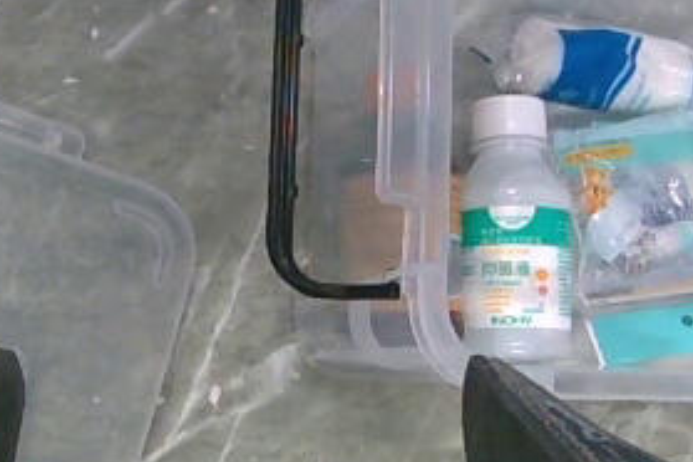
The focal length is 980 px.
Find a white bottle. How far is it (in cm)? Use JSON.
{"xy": [592, 68], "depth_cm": 38.4}
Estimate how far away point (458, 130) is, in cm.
40.0
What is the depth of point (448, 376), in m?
0.26
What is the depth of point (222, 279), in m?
0.36
